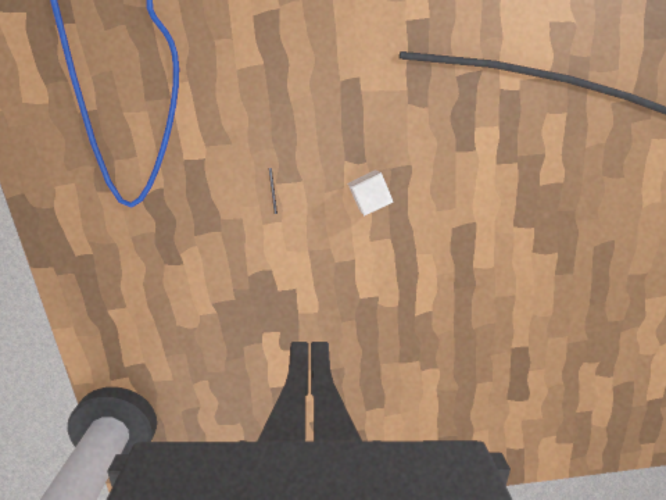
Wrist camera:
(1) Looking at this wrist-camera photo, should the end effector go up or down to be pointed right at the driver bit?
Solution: up
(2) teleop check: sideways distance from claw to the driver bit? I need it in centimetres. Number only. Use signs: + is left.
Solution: +3.5
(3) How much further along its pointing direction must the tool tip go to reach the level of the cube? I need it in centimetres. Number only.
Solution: 20.8
